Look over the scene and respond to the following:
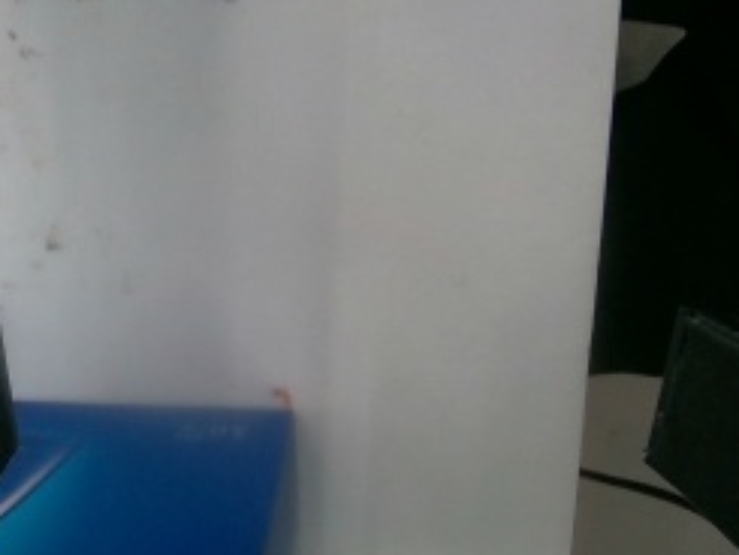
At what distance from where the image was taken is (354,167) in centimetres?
29.9

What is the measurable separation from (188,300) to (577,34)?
20.6 cm

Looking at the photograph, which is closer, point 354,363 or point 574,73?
point 574,73

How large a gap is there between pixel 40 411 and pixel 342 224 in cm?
17.5

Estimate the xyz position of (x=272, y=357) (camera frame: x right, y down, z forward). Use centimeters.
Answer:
(-4.8, 3.9, 31.6)

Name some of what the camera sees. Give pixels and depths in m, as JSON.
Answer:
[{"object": "box", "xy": [125, 529], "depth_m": 0.213}]

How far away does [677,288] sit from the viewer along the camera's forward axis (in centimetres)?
41.7

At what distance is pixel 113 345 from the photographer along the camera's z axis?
31.1 cm

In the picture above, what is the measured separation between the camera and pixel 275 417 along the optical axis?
313 mm

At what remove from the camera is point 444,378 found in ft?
1.053

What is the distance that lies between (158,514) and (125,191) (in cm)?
15.1

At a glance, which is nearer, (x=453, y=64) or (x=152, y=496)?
(x=152, y=496)

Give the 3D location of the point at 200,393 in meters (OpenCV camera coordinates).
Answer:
(-0.085, 0.058, 0.318)

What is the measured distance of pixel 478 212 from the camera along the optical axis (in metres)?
0.305

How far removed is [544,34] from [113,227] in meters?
0.209

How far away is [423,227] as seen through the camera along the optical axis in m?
0.306

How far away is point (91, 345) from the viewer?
0.311 meters
